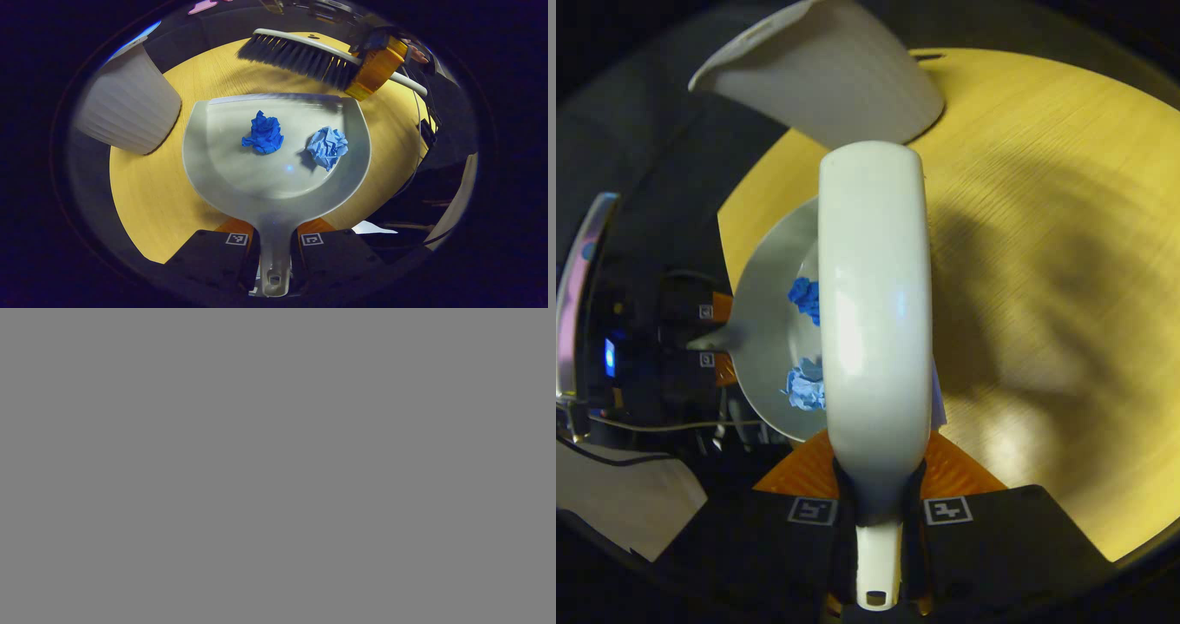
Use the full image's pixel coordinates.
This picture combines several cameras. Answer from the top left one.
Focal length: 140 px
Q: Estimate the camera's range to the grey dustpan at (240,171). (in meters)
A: 0.147
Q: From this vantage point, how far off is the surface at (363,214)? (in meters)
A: 0.139
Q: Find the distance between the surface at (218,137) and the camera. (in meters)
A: 0.152
